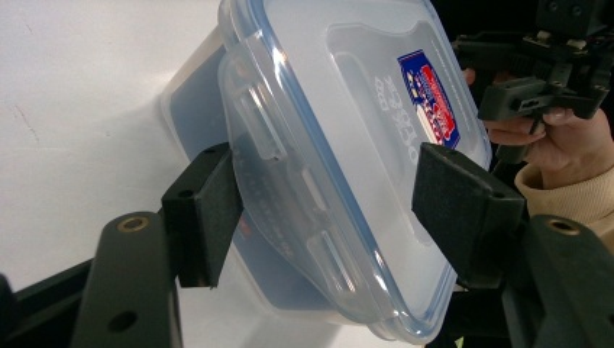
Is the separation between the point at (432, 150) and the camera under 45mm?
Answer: no
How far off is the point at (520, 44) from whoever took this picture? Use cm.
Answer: Roughly 25.4cm.
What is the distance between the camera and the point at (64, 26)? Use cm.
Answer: The point at (64, 26) sits about 10.6cm away.
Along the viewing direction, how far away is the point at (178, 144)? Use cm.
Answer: I'd say 12.7cm.
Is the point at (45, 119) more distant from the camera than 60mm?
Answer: yes
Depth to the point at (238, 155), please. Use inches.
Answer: Close to 3.5in.
